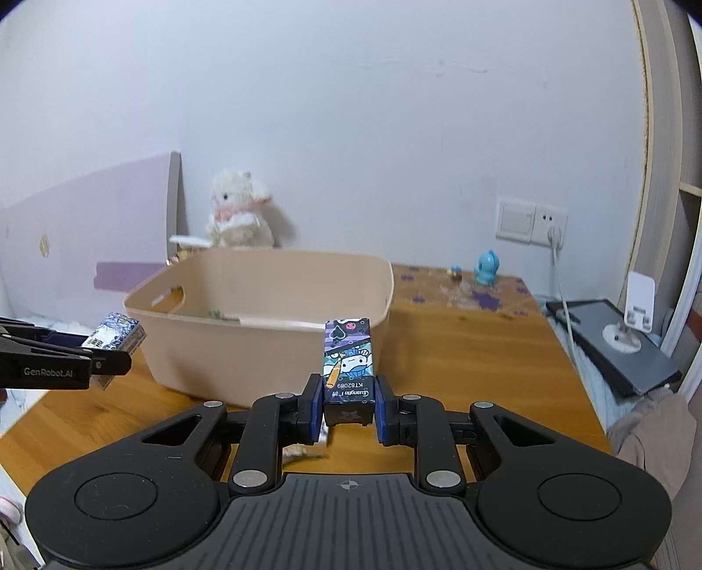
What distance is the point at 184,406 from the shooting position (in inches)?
13.18

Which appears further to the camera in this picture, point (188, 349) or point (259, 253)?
point (259, 253)

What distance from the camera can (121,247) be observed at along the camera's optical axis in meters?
0.773

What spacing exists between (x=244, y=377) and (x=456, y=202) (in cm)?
57.6

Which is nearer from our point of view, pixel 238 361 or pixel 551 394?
pixel 238 361

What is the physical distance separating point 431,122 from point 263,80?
1.298ft

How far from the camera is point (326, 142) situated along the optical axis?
0.655 m

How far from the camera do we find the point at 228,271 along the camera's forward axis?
473mm

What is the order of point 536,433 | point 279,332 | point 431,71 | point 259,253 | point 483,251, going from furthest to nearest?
point 483,251
point 431,71
point 259,253
point 279,332
point 536,433

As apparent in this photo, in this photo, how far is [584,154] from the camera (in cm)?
53.7

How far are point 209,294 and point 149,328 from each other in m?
0.195

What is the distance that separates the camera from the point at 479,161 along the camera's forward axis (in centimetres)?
61.0

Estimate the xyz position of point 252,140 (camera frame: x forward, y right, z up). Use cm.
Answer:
(67.7, -23.0, 39.7)

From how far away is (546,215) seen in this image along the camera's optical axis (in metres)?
0.622

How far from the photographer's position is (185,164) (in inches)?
28.66

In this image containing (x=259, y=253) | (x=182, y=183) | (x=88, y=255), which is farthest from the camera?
(x=88, y=255)

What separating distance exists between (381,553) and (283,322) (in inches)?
18.35

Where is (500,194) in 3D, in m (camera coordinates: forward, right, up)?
(0.633, 0.328, 0.250)

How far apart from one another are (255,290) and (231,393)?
20.3cm

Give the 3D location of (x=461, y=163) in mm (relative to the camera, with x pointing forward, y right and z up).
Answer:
(621, 237, 310)

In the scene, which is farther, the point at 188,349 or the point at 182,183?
the point at 182,183

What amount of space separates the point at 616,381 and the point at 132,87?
137.5cm

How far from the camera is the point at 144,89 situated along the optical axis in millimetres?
632
